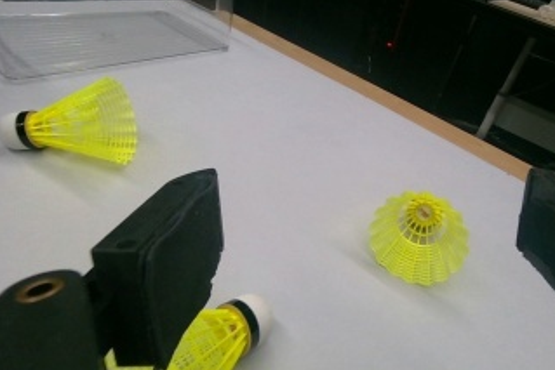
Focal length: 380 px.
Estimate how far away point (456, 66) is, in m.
1.769
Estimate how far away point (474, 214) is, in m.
0.344
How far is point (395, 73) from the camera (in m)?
2.015
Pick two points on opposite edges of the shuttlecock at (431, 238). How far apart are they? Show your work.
True size ≈ 6.3 cm
Edges: (371, 238), (467, 238)
Size in the image = 467 - 371 = 96 px
